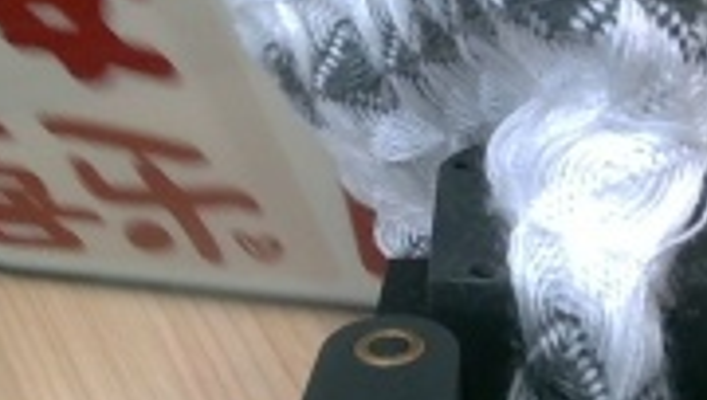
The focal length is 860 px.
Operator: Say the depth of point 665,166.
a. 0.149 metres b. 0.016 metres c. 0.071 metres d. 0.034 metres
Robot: c
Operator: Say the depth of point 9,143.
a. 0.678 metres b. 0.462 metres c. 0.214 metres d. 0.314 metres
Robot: c
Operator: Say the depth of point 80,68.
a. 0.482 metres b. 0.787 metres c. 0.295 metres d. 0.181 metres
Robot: d
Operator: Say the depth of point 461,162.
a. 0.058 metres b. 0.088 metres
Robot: b
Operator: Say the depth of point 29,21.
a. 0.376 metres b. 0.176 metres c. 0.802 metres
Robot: b
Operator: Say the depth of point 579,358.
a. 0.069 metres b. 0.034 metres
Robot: a
